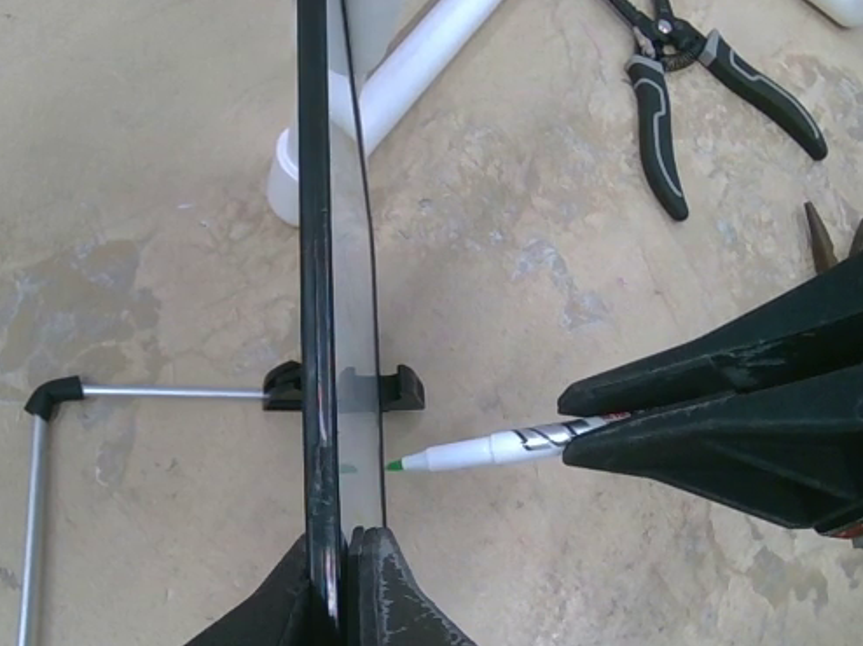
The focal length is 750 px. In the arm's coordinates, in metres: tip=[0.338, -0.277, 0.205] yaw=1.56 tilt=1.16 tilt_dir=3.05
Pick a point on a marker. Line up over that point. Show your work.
Marker: at (533, 442)
Going straight down, the gripper lands at: (283, 603)
Gap right in the picture ≈ 0.065 m
Gap up in the picture ≈ 0.040 m
Picture right, in the arm's axes = (cos(yaw), sin(yaw)) = (cos(1.56), sin(1.56)) = (0.011, 1.000)
Picture up, in the arm's axes = (-sin(yaw), cos(yaw)) = (-1.000, 0.011)
Move = gap right × picture right + gap up × picture up = 0.065 × (0.011, 1.000) + 0.040 × (-1.000, 0.011) = (-0.039, 0.065) m
New position = tip + move = (0.338, -0.277) + (-0.039, 0.065) = (0.299, -0.212) m
Length of the move = √((-0.039)² + 0.065²) = 0.076 m
Lined up before moving (within 0.02 m)? 0.076 ≥ 0.02, so no
